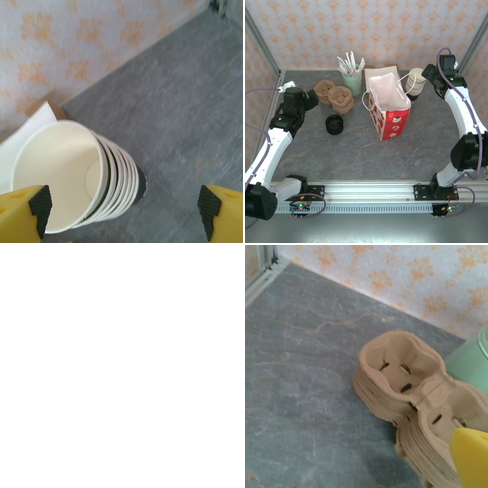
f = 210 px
### How far across, left or right, is the mint cup at x=474, y=364 from the jaws (centimeters)?
right 19.4

### How far does the hand need to go straight ahead to be even with the mint cup at x=474, y=364 (centimeters)? Just the number.
21.4

